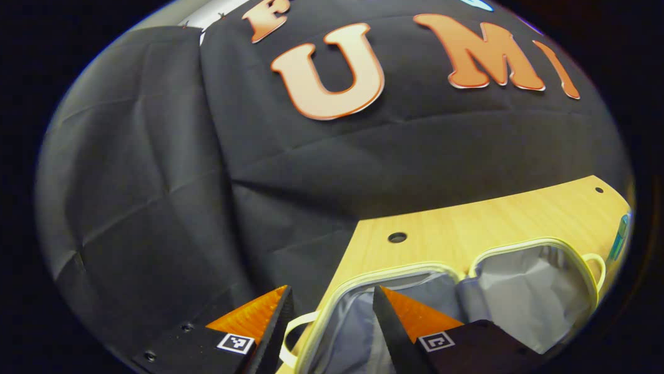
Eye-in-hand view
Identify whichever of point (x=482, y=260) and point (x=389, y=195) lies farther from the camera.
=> point (x=389, y=195)
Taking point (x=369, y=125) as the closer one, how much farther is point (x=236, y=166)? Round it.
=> 16 cm
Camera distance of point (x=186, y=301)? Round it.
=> 48 cm
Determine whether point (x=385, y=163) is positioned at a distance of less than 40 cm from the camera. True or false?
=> false
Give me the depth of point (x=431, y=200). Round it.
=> 56 cm
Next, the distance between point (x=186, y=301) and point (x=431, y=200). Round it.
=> 97 cm
